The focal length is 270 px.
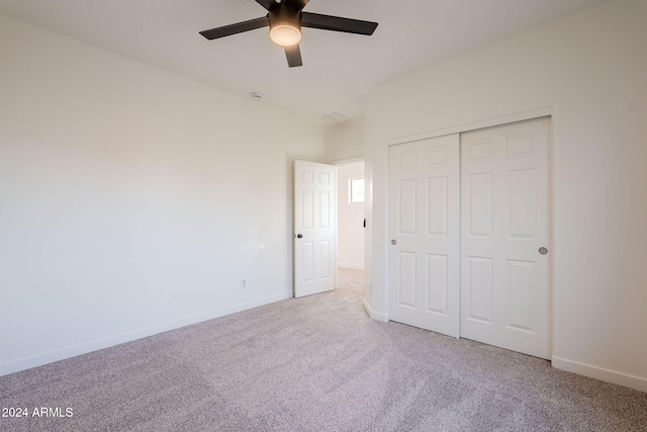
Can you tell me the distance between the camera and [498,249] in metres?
2.59

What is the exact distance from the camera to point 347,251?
670cm

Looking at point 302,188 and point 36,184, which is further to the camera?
point 302,188

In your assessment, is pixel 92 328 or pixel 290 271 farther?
pixel 290 271

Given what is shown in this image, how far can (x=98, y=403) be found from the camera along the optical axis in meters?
1.85

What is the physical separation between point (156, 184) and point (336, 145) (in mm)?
2833

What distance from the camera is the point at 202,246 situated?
334 centimetres

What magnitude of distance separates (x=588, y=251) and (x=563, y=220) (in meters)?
0.28

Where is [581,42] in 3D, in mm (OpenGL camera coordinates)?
(2026, 1356, -2131)

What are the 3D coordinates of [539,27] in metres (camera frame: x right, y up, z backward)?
(1.82, 1.59, -2.29)

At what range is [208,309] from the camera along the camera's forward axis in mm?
3375

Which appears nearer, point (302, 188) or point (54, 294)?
point (54, 294)

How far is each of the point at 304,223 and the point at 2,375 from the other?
3.34 m

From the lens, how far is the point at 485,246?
8.71 ft

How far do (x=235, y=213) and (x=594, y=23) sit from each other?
3.90m

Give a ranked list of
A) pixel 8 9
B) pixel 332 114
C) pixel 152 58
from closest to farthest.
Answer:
pixel 8 9
pixel 152 58
pixel 332 114

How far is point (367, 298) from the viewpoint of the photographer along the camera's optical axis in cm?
363

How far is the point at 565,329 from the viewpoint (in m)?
2.20

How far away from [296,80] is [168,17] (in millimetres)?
1377

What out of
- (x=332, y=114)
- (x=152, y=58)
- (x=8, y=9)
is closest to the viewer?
(x=8, y=9)

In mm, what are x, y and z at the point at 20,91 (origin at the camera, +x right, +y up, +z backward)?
(-2515, 1033, -2256)

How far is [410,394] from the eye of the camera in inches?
75.4

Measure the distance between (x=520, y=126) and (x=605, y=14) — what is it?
89 cm
